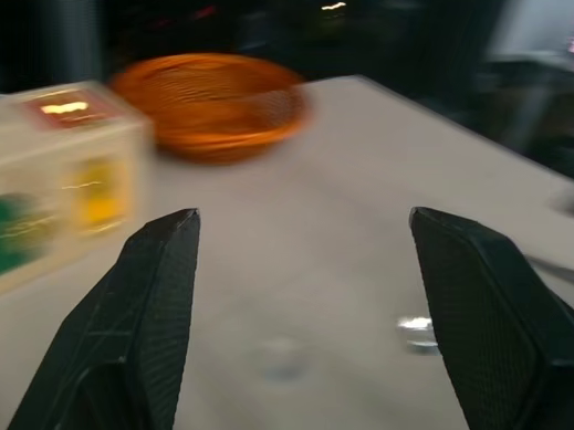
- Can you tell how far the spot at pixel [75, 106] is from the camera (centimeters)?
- Roughly 41.2 centimeters from the viewpoint.
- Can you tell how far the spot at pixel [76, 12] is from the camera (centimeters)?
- Roughly 88.3 centimeters from the viewpoint.
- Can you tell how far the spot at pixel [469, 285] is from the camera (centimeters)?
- Roughly 7.6 centimeters from the viewpoint.
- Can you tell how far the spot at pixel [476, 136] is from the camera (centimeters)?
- Roughly 80.5 centimeters from the viewpoint.
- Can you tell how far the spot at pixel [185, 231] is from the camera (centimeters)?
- Roughly 8.9 centimeters from the viewpoint.
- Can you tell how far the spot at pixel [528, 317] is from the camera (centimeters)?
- Roughly 6.4 centimeters from the viewpoint.
